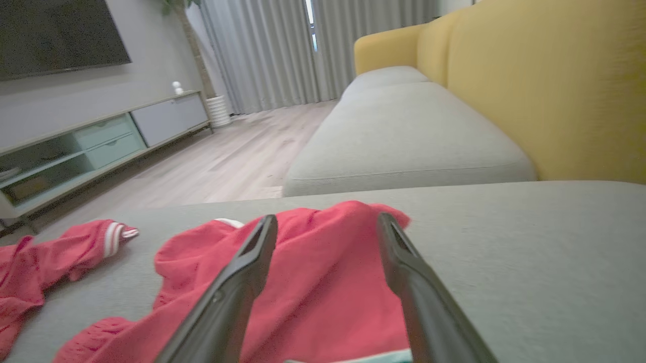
1. For the log: distance between the spot at pixel (342, 226) and the yellow backrest at (555, 91)? I need it in centimeters. No need to be exact. Digits only.
55
2. Quick one: depth of the spot at pixel (137, 278)? I need it in centimeters. No need to be exact. Digits only.
30
3. Can you measure the spot at pixel (456, 244) to the spot at pixel (137, 278)? I need it in centimeters. No need to be exact. Digits only.
37
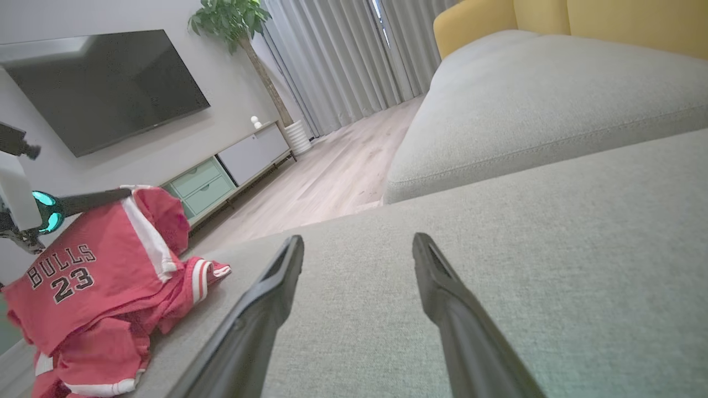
4. For the log: distance between the potted plant at (232, 16) and the low cabinet at (238, 166)? I need it in centimeters. No need to be exact. Digits only.
162
5. Quick one: depth of the dark wall-mounted television at (105, 83)? I need it in centimeters. No need to be exact. Digits only.
187
6. Can you measure the dark wall-mounted television at (105, 83) to the spot at pixel (497, 147)? I need it in centimeters. No need to be exact. Digits only.
261
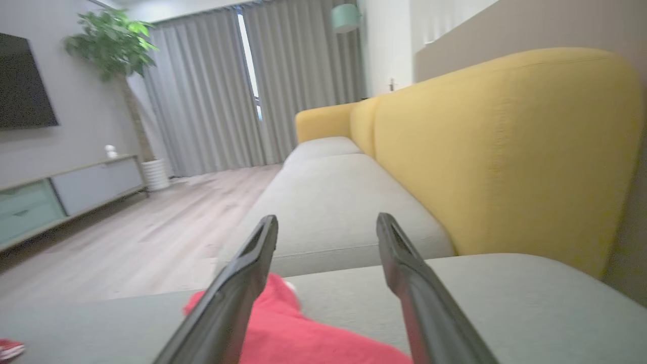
7. For the log: distance between the spot at pixel (116, 91) and the garment at (303, 338)? I need it in centimeters. No need to be exact. Digits only.
382
8. Quick one: depth of the spot at pixel (110, 90)? I need it in centimeters. No need to be exact. Digits only.
276
9. Can you measure the spot at pixel (234, 142) to the spot at pixel (568, 79)? I need it in centimeters. No need to be exact. Digits only.
367
